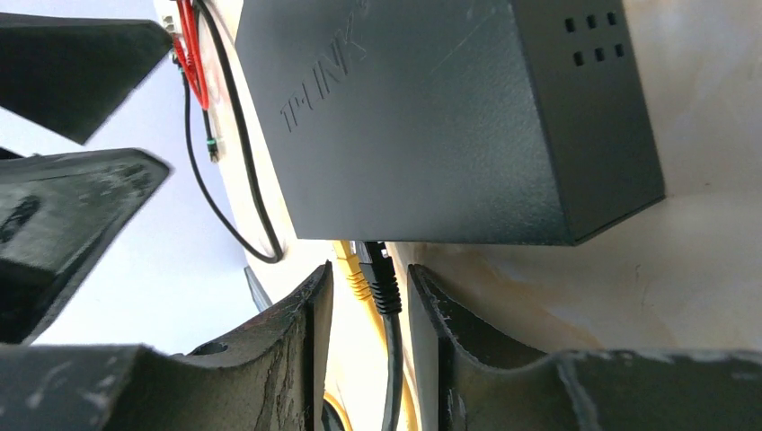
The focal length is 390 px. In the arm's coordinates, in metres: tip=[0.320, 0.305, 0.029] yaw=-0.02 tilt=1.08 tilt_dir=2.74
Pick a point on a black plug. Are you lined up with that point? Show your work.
Black plug: at (381, 277)
Where the gripper would land, going straight down: (370, 271)
Error right in the picture ~ 0.005 m
Error up in the picture ~ 0.000 m
Picture right, in the arm's axes = (cos(yaw), sin(yaw)) = (cos(-0.02), sin(-0.02)) = (1.000, -0.020)
Picture up, in the arm's axes = (-sin(yaw), cos(yaw)) = (0.020, 1.000)
Move = error right * picture right + error up * picture up = 0.005 * (1.000, -0.020) + 0.000 * (0.020, 1.000) = (0.005, 0.000) m
Target = tip + move = (0.320, 0.305) + (0.005, 0.000) = (0.325, 0.305) m
Length of the move = sqrt(0.005**2 + 0.000**2) = 0.005 m
Lined up (within 0.02 m)? 0.005 < 0.02, so yes
